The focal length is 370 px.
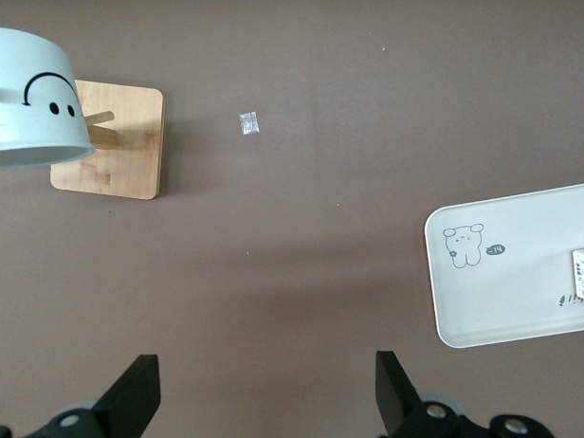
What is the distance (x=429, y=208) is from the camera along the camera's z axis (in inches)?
21.08

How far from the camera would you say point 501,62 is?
0.509 meters

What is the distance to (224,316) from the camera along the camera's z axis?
1.852 ft

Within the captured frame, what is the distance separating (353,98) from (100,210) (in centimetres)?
41.1

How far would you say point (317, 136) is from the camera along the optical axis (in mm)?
529

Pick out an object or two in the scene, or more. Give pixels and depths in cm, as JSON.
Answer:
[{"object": "tiny white scrap", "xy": [249, 124], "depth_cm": 53.1}]

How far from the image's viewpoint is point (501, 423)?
97mm

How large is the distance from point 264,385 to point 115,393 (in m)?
0.503

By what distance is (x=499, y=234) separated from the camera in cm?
53.4

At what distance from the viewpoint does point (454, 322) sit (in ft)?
1.804

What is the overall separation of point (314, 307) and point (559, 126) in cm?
43.8

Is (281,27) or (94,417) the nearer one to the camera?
(94,417)

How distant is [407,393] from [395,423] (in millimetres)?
13

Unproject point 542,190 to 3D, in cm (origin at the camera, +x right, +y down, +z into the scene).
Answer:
(36.3, -4.2, 52.7)

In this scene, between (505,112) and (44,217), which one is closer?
(505,112)

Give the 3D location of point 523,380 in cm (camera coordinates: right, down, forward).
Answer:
(35.9, 25.0, 55.9)

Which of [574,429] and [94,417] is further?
[574,429]

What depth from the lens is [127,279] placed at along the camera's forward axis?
564 millimetres
